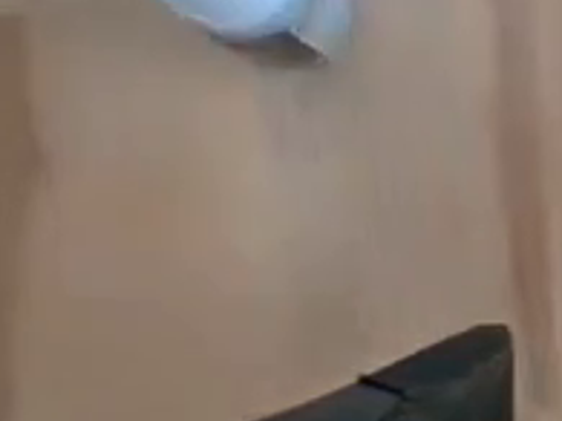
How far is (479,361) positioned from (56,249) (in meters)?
0.07

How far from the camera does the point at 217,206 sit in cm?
13.8

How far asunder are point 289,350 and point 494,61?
0.163 feet

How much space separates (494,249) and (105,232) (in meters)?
0.06

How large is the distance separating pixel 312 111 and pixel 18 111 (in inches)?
1.70

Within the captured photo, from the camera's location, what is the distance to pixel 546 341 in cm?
12.5

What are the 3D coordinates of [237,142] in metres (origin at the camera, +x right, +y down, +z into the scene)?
(-0.005, -0.010, 0.138)

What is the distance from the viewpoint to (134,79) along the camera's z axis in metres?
0.14

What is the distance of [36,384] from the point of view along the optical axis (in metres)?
0.14

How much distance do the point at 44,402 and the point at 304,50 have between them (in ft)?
0.21

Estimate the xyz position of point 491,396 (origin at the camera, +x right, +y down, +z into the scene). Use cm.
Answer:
(2.0, 1.8, 8.7)

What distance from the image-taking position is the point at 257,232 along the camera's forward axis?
0.14 m

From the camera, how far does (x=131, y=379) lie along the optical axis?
0.464ft

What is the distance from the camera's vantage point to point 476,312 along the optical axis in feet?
0.42

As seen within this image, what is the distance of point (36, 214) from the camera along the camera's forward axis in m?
0.14

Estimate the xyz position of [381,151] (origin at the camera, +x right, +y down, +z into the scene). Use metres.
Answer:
(0.014, -0.008, 0.132)

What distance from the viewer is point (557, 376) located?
4.92 inches

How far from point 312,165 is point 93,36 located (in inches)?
1.46
